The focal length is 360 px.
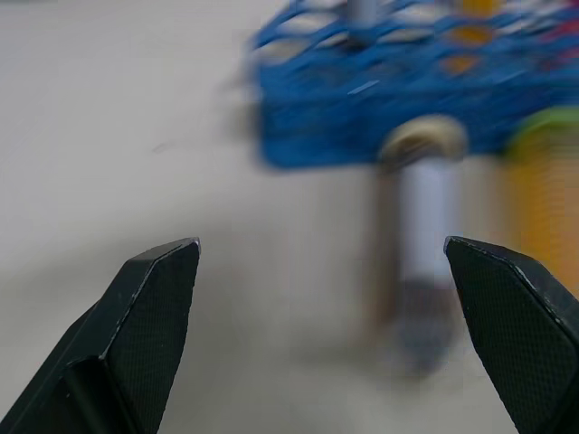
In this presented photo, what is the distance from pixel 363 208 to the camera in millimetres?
172

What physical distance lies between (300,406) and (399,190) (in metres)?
0.100

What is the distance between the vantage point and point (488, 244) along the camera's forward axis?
0.285 feet

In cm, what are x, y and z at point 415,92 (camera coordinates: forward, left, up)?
(17.1, -6.0, 6.0)

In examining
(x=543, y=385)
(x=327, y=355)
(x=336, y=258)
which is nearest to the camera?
(x=543, y=385)

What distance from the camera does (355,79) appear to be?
0.176 m

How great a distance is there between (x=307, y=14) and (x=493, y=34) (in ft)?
0.359

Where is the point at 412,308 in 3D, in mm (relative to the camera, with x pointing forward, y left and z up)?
(126, -43, -32)

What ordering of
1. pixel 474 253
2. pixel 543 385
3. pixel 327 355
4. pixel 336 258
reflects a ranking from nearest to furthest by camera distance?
pixel 543 385 < pixel 474 253 < pixel 327 355 < pixel 336 258

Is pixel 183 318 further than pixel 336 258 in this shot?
No

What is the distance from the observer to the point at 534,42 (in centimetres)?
18.9

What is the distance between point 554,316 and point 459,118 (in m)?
0.145

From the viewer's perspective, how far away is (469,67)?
178 mm

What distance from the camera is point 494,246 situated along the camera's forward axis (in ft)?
0.281

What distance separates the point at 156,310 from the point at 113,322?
0.039 ft

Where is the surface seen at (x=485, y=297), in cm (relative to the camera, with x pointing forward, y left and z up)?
(8.2, -4.5, -1.8)

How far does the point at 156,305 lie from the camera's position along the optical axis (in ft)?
0.239

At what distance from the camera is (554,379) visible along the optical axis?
6.0 cm

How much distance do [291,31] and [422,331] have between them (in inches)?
7.02

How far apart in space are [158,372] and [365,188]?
0.135 metres

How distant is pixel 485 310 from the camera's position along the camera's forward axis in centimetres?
8.2

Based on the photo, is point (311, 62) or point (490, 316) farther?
point (311, 62)

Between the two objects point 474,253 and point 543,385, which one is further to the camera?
point 474,253
